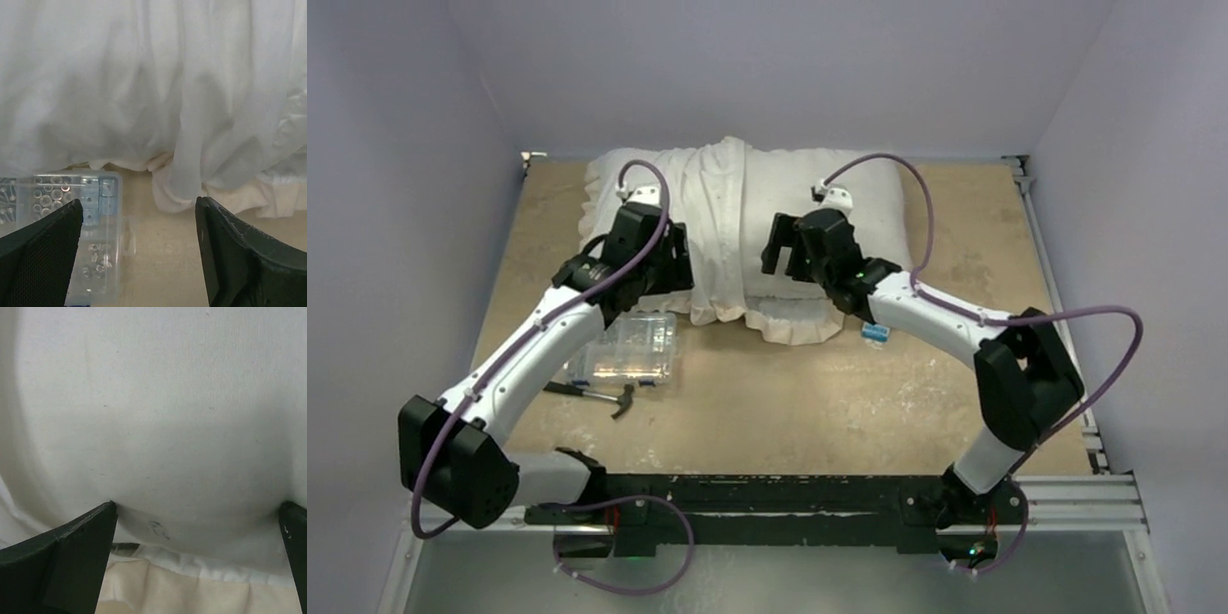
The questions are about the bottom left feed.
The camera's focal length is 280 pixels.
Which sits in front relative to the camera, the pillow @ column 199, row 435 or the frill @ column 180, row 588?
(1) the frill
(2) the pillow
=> (2)
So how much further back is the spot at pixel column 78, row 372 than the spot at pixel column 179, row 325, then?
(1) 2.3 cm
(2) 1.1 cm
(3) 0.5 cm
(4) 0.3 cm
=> (1)
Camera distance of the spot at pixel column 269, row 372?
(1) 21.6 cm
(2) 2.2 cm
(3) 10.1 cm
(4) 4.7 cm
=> (3)
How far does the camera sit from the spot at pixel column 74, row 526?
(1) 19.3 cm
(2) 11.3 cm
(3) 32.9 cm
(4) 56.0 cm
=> (2)
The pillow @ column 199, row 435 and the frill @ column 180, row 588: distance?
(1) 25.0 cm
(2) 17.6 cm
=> (2)
